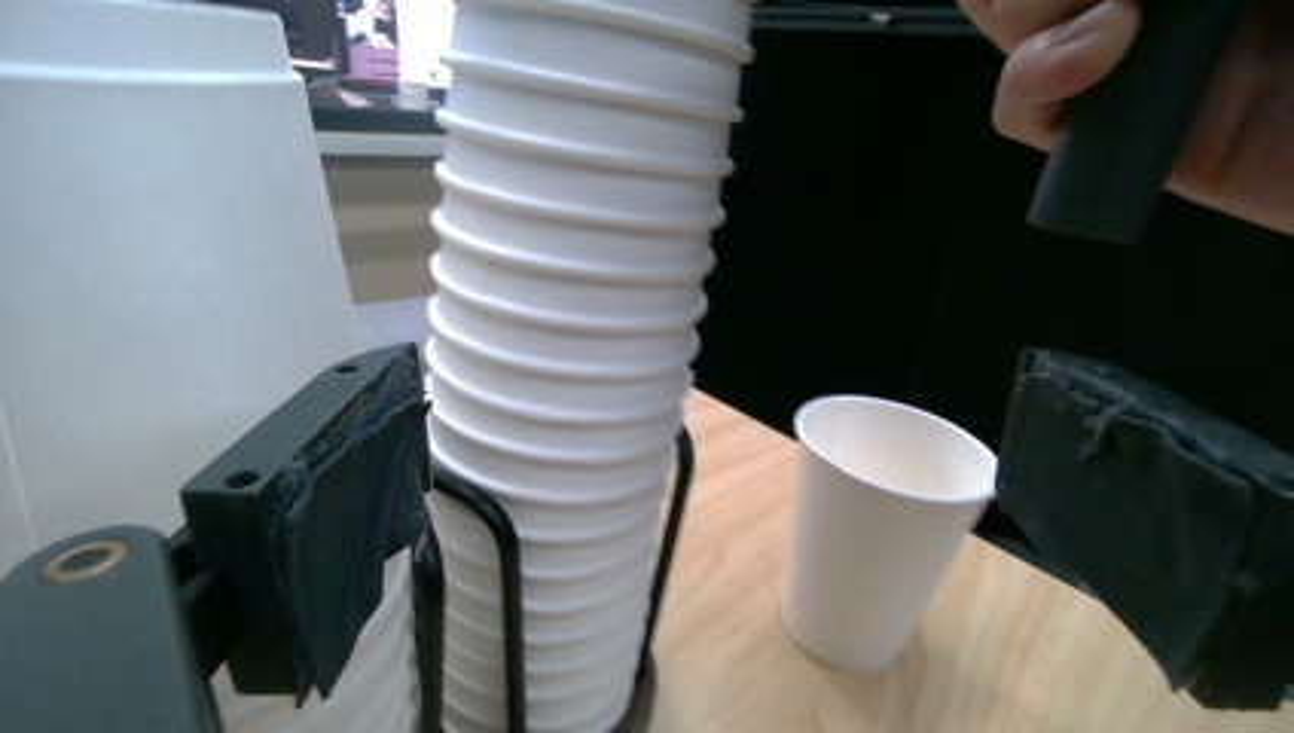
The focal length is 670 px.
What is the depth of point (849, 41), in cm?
113.2
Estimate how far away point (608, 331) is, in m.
0.18
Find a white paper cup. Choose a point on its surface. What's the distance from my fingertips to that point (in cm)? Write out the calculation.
Where the fingertips would meet: at (702, 410), depth ≈ 11.4 cm
White paper cup: at (895, 468), depth ≈ 33.4 cm
Forward = object depth - fingertip depth = 33.4 - 11.4 = 22.0 cm
Right of the fingertips ≈ 11.6 cm
Down from the fingertips ≈ 4.4 cm
Total distance = √(forward² + right² + down²) = √(22.0² + 11.6² + 4.4²) = 25.3 cm
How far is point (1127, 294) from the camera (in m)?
0.90
